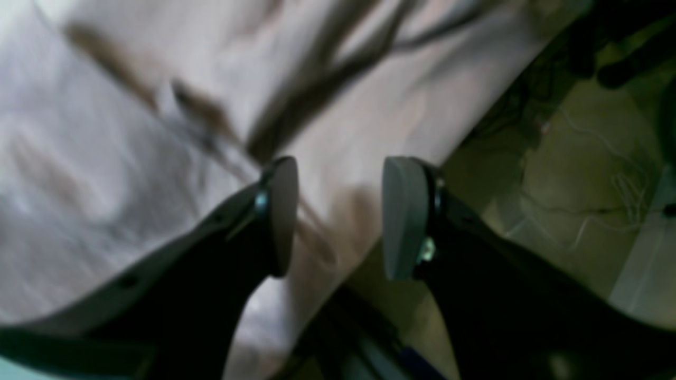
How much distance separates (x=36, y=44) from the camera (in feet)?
0.450

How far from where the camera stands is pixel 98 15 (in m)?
0.143

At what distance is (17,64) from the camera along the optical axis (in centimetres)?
13.4

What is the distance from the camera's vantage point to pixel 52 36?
0.139 m

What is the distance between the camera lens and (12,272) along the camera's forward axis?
0.122 metres

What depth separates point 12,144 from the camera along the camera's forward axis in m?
0.129

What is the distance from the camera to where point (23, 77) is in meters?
0.134

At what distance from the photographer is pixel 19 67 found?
0.440 feet

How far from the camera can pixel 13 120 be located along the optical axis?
13.1cm
